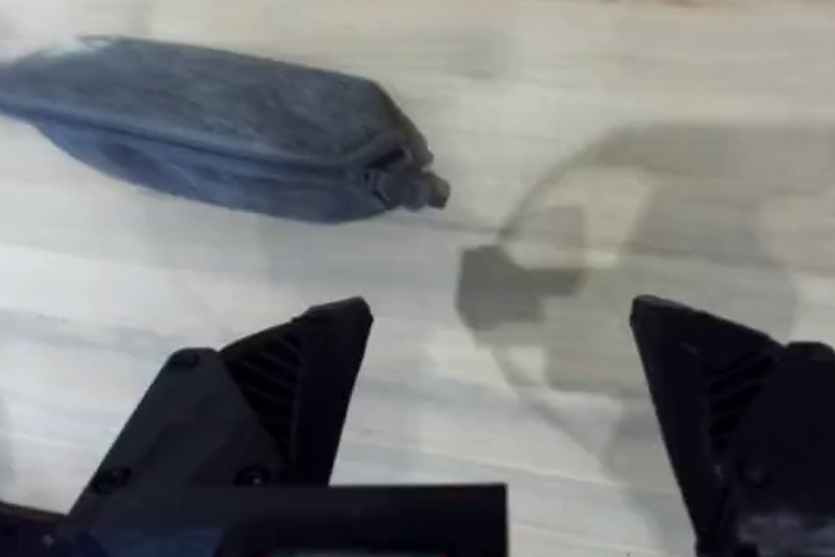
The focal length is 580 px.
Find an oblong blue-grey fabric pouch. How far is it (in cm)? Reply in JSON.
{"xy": [240, 131], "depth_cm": 27.8}
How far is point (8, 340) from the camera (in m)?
0.416
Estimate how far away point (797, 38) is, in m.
0.308
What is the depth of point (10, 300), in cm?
41.0
